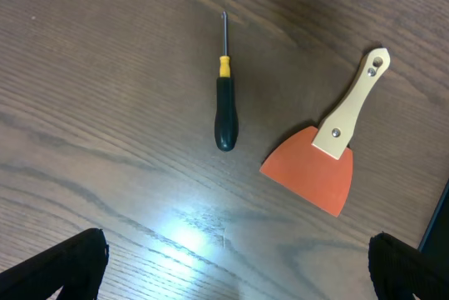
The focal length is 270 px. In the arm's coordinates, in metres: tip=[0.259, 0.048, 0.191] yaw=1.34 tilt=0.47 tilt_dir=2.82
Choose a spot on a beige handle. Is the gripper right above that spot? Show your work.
Beige handle: pixel (336, 128)
Spot straight below the gripper: (230, 183)
Error right in the picture ≈ 0.111 m
Error up in the picture ≈ 0.060 m
Picture right, in the arm's axes = (cos(yaw), sin(yaw)) = (cos(1.34), sin(1.34)) = (0.229, 0.973)
Picture up, in the arm's axes = (-sin(yaw), cos(yaw)) = (-0.973, 0.229)
Move = error right × picture right + error up × picture up = 0.111 × (0.229, 0.973) + 0.060 × (-0.973, 0.229) = (-0.033, 0.122) m
Goal = tip + move = (0.259, 0.048) + (-0.033, 0.122) = (0.226, 0.170) m
Distance to move = √((-0.033)² + 0.122²) = 0.126 m
Lined up (within 0.02 m)? 0.126 ≥ 0.02, so no
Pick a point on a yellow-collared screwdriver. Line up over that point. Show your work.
Yellow-collared screwdriver: pixel (225, 126)
Spot straight below the gripper: (230, 183)
Error right in the picture ≈ -0.006 m
Error up in the picture ≈ 0.060 m
Picture right, in the arm's axes = (cos(yaw), sin(yaw)) = (cos(1.34), sin(1.34)) = (0.229, 0.973)
Picture up, in the arm's axes = (-sin(yaw), cos(yaw)) = (-0.973, 0.229)
Move = error right × picture right + error up × picture up = -0.006 × (0.229, 0.973) + 0.060 × (-0.973, 0.229) = (-0.060, 0.008) m
Goal = tip + move = (0.259, 0.048) + (-0.060, 0.008) = (0.199, 0.056) m
Distance to move = √((-0.060)² + 0.008²) = 0.061 m
Lined up before moving (within 0.02 m)? 0.061 ≥ 0.02, so no
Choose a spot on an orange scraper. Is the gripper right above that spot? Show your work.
Orange scraper: pixel (308, 163)
Spot straight below the gripper: (230, 183)
Error right in the picture ≈ 0.082 m
Error up in the picture ≈ 0.022 m
Picture right, in the arm's axes = (cos(yaw), sin(yaw)) = (cos(1.34), sin(1.34)) = (0.229, 0.973)
Picture up, in the arm's axes = (-sin(yaw), cos(yaw)) = (-0.973, 0.229)
Move = error right × picture right + error up × picture up = 0.082 × (0.229, 0.973) + 0.022 × (-0.973, 0.229) = (-0.003, 0.085) m
Goal = tip + move = (0.259, 0.048) + (-0.003, 0.085) = (0.256, 0.133) m
Distance to move = √((-0.003)² + 0.085²) = 0.085 m
Lined up (within 0.02 m)? 0.085 ≥ 0.02, so no
